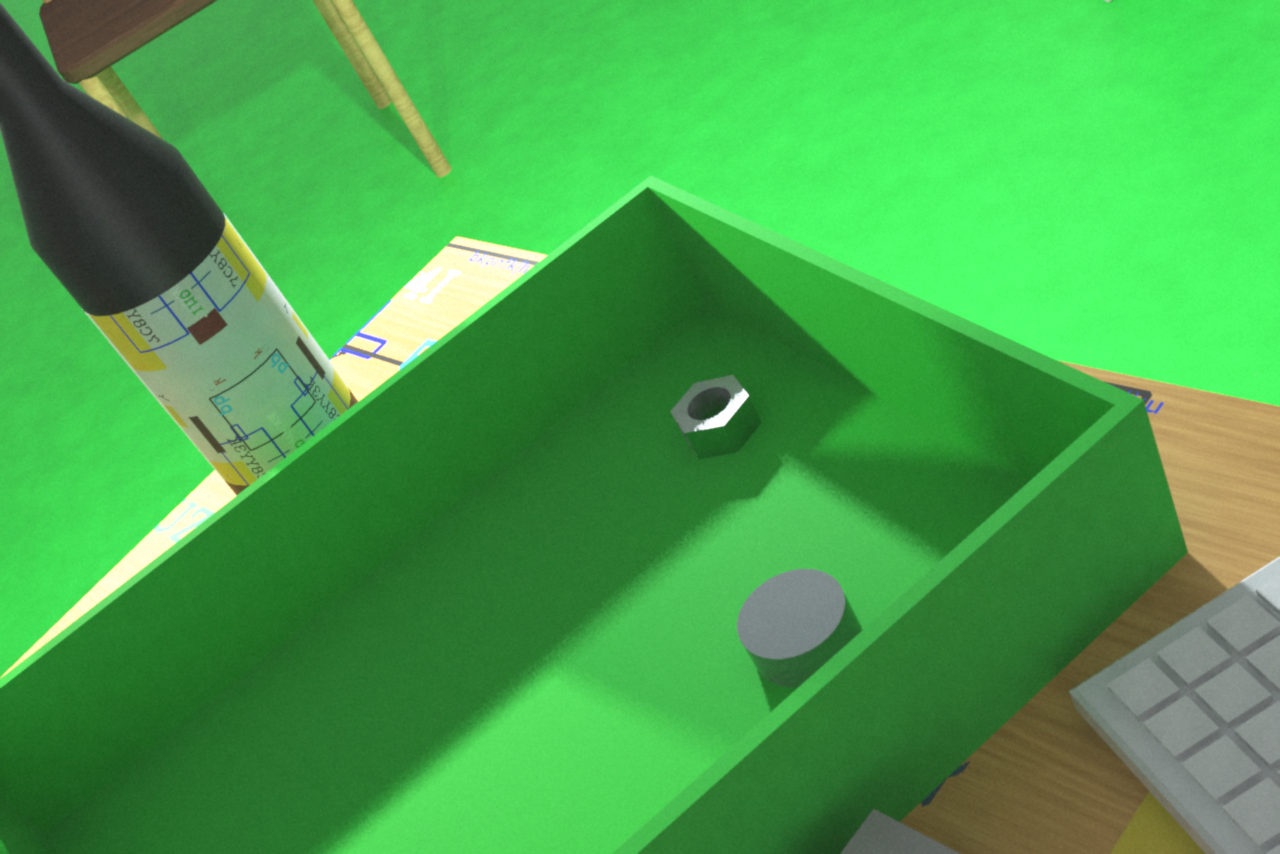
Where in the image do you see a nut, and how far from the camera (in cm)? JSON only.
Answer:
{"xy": [716, 417], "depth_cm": 66.9}

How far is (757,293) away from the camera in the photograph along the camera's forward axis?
0.699 meters

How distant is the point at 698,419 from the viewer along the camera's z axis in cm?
69.1

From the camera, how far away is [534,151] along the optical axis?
8.163 ft

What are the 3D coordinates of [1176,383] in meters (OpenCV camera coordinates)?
(0.535, -0.043, 1.552)

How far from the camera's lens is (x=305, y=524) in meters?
0.693

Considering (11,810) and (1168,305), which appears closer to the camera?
(11,810)

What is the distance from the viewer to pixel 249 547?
0.683 metres

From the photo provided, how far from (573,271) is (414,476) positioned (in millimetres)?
119

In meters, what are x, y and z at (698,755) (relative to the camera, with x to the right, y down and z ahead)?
(0.021, 0.119, 0.562)

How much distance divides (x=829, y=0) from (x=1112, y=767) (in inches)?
82.87

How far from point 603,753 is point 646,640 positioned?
0.053 m

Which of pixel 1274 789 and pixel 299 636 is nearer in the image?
pixel 1274 789

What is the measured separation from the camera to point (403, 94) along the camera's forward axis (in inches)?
97.14

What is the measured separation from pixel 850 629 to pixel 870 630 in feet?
0.295

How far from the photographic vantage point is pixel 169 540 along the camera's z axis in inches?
32.13

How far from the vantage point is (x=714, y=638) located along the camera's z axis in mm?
600

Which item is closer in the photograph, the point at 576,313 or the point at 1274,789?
the point at 1274,789
